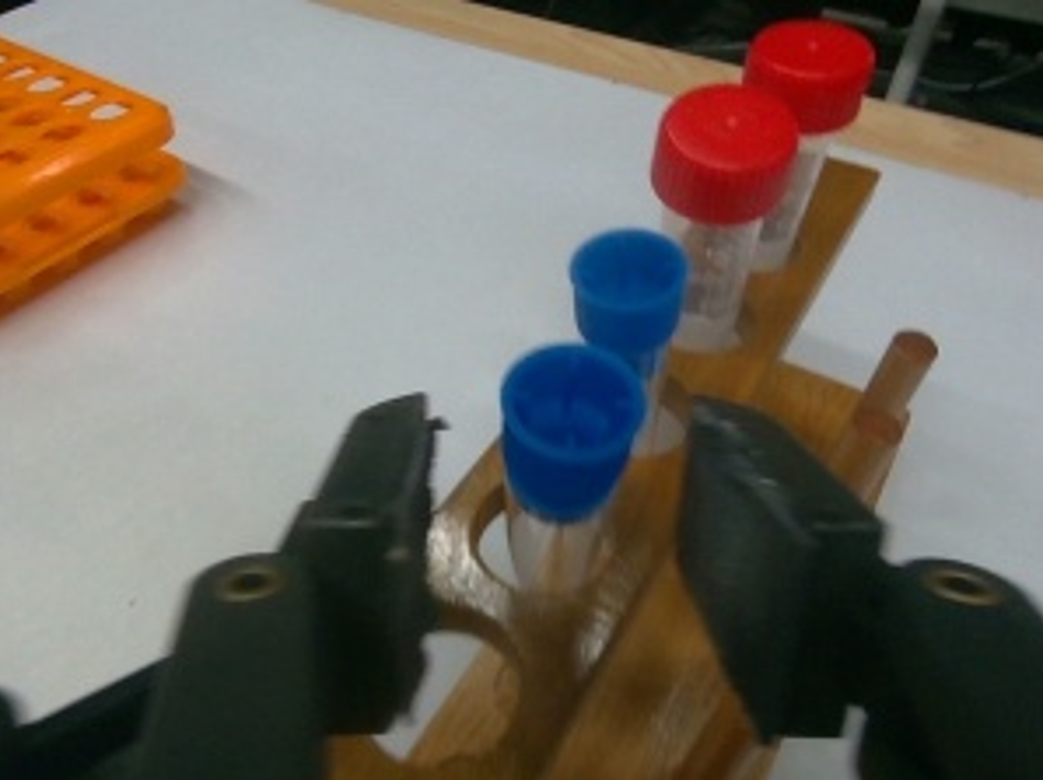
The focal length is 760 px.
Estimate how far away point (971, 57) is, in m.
1.736
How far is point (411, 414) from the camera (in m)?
0.099
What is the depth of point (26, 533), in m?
0.226
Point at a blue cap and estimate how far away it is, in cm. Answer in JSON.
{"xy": [572, 393], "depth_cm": 7.6}
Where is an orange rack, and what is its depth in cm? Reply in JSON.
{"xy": [26, 159], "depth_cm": 28.9}
